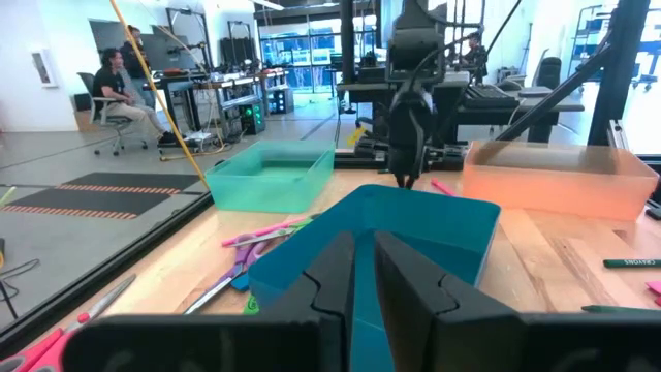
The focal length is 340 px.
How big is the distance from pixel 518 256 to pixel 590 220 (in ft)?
0.54

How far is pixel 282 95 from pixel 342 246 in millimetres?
4873

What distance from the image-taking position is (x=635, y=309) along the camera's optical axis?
1.047 ft

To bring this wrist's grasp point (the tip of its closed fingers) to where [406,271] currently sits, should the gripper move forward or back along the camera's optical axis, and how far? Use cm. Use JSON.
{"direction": "back", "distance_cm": 3.4}

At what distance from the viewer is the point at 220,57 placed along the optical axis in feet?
14.90

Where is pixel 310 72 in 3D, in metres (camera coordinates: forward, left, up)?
(4.645, 0.323, 1.618)

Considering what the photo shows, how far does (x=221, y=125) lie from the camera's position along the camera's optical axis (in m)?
4.49

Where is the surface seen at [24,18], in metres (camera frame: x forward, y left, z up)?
(4.629, 4.307, 2.383)

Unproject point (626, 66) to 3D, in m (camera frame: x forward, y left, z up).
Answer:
(0.591, -0.522, 0.219)

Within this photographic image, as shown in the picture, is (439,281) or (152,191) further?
(152,191)

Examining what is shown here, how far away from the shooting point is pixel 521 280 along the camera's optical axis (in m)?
0.37

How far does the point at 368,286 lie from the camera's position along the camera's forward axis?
0.38 metres

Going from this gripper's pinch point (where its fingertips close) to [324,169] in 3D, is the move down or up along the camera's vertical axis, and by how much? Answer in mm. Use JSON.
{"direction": "up", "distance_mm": 58}

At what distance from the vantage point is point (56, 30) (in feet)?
15.70

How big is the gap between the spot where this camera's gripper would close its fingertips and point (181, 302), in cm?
33.2

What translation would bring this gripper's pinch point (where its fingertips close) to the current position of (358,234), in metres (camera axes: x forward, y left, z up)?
(0.369, -0.026, -0.045)

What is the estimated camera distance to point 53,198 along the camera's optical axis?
3103 mm

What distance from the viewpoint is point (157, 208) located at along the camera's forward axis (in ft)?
9.24

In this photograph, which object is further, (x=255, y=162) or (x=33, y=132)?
(x=33, y=132)

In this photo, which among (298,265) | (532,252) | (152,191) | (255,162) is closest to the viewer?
(298,265)

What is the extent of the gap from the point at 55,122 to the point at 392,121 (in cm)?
662.5

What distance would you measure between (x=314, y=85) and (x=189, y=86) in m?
1.64

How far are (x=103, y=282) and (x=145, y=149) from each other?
16.394ft

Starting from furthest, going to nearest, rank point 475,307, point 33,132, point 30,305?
1. point 33,132
2. point 30,305
3. point 475,307

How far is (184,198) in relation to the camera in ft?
9.81

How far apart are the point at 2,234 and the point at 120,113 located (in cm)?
208.0

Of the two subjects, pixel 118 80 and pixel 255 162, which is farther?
pixel 118 80
